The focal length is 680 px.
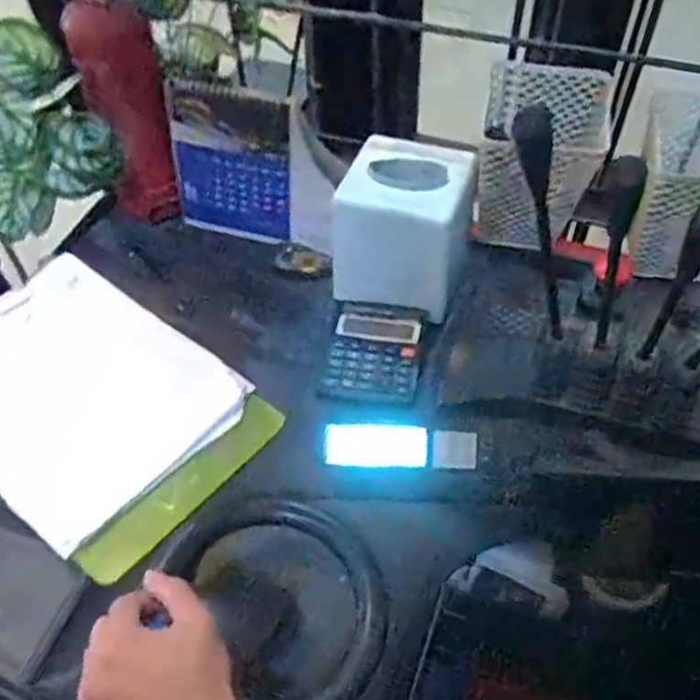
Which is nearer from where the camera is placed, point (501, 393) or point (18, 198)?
point (501, 393)

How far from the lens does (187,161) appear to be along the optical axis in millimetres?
814

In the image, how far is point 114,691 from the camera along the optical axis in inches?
17.16

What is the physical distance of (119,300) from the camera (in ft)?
2.537

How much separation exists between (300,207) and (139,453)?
0.331 meters

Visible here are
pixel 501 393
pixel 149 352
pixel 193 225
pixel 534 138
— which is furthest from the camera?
pixel 193 225

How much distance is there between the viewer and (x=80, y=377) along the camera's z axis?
0.724 metres

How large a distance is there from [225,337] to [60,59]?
1.112 feet

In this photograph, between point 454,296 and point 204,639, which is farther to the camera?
point 454,296

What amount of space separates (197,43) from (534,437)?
0.558 metres

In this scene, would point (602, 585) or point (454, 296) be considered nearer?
point (602, 585)

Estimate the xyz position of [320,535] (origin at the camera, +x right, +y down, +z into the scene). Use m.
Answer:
(-0.027, 0.174, 0.623)

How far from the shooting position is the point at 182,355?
28.41 inches

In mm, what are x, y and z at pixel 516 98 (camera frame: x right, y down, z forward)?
(172, -257, 720)

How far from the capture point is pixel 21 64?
748 millimetres

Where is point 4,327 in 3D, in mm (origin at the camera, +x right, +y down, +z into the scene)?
(-381, -23, 769)

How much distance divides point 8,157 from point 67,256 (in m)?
0.117

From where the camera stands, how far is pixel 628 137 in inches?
27.44

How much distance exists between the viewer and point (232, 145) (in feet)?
2.549

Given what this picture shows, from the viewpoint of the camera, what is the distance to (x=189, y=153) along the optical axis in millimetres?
804

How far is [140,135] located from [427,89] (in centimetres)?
60.5

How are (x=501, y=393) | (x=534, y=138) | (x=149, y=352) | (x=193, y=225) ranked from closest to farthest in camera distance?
1. (x=534, y=138)
2. (x=501, y=393)
3. (x=149, y=352)
4. (x=193, y=225)

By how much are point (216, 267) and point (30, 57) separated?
10.98 inches
